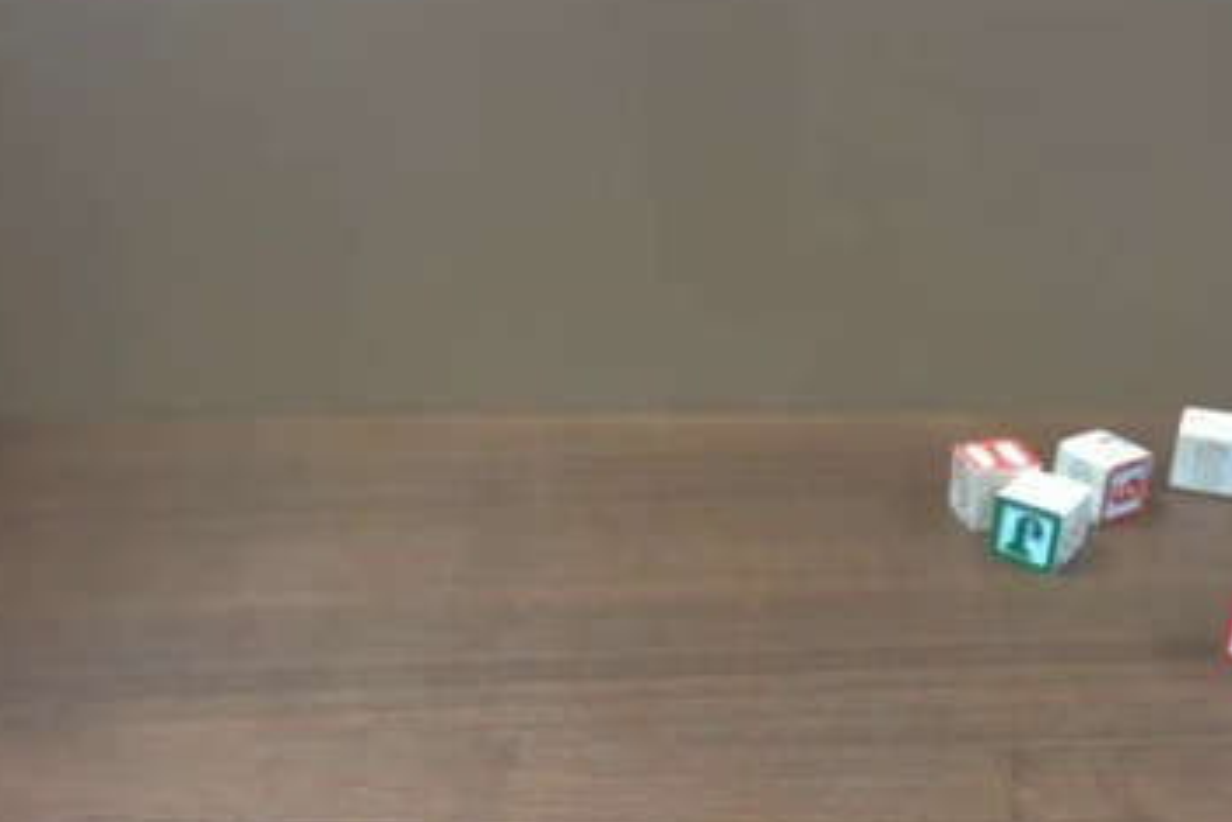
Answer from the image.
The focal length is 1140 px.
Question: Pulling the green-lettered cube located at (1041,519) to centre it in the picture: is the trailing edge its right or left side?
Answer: right

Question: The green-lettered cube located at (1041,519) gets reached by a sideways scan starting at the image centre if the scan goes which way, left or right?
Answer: right

